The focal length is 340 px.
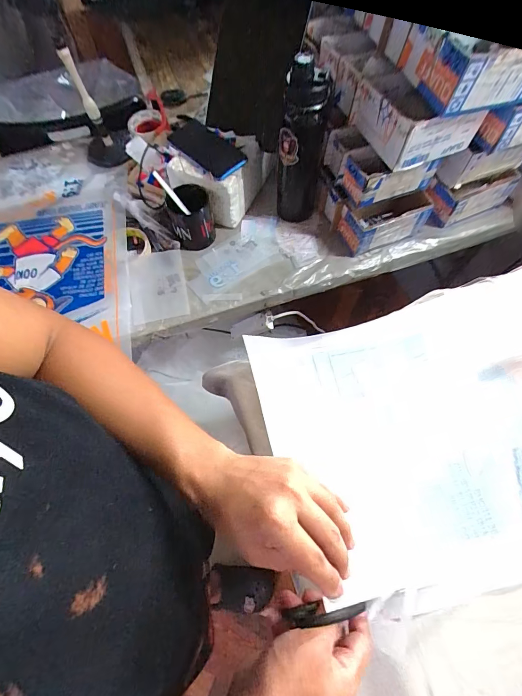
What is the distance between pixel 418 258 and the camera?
713 millimetres

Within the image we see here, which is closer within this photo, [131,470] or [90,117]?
[131,470]

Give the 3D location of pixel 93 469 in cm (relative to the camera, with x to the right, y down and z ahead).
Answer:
(-11.5, 8.3, 23.3)

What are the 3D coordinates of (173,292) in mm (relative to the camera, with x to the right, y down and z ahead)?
(-172, -109, 670)

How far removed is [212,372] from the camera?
0.501 metres

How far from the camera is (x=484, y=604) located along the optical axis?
0.339 meters

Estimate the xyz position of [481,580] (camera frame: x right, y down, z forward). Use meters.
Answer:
(0.223, 0.236, 0.347)

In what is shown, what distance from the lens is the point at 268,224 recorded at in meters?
0.731

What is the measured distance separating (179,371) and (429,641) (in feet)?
2.421

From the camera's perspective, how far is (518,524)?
0.369m

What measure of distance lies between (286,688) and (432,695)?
16.9cm

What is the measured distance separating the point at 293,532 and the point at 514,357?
384 mm

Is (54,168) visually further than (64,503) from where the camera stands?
Yes

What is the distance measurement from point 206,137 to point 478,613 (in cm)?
85.4

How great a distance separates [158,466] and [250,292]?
1.383ft

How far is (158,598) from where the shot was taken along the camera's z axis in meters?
0.274

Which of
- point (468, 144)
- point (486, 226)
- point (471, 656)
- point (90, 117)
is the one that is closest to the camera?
point (471, 656)

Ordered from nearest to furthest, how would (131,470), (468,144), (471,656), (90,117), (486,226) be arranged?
(131,470) → (471,656) → (468,144) → (486,226) → (90,117)

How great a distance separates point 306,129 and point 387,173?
16.0 cm

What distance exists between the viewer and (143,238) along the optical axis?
72.4 cm

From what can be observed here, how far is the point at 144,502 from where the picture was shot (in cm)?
28.2

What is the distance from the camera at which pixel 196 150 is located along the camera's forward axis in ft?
2.507
